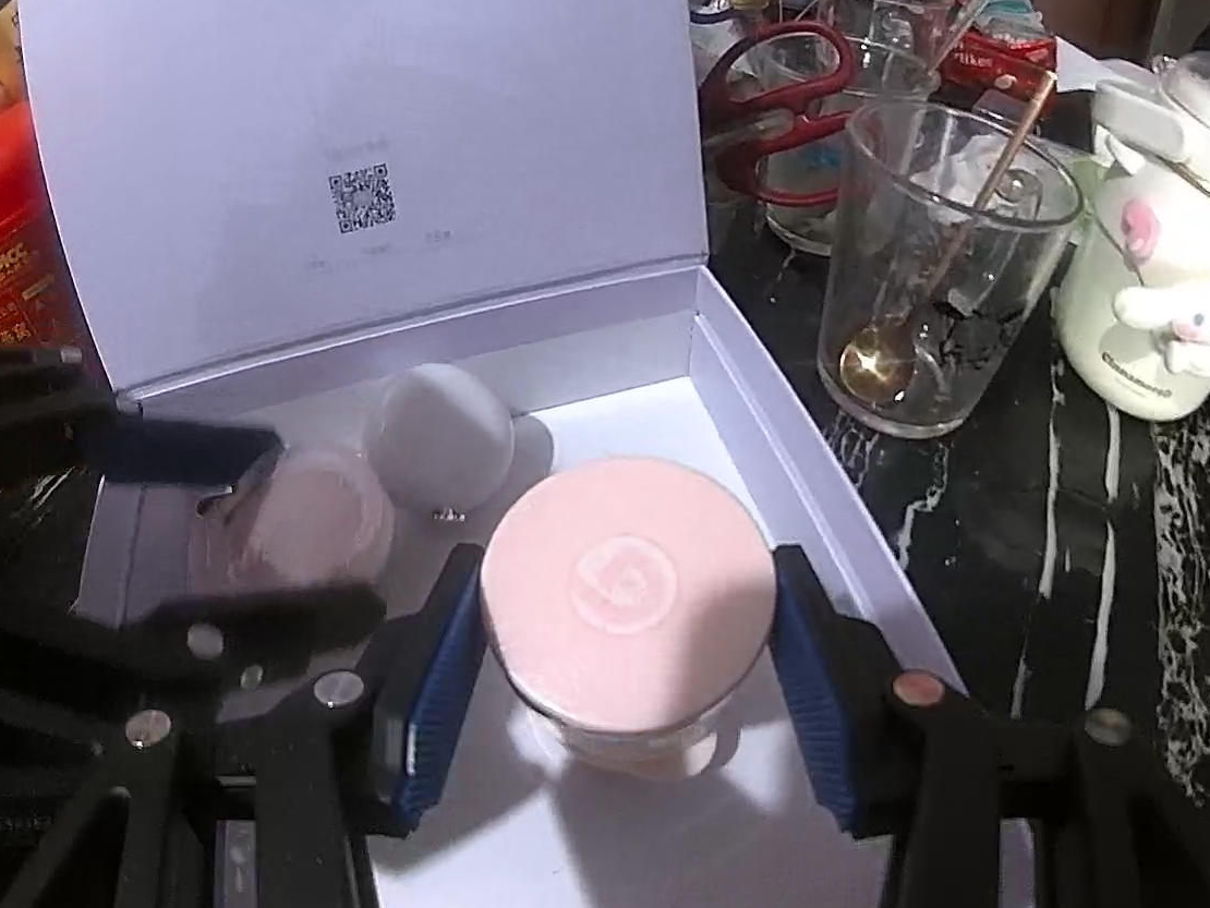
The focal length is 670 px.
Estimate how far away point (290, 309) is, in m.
0.20
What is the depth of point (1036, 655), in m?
0.18
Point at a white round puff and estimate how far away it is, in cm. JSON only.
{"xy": [439, 436], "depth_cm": 20.3}
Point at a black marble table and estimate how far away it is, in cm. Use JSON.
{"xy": [1121, 500], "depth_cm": 22.4}
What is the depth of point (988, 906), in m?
0.04
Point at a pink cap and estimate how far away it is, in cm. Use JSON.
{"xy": [625, 577], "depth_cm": 10.5}
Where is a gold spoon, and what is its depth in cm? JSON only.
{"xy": [938, 273], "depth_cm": 19.1}
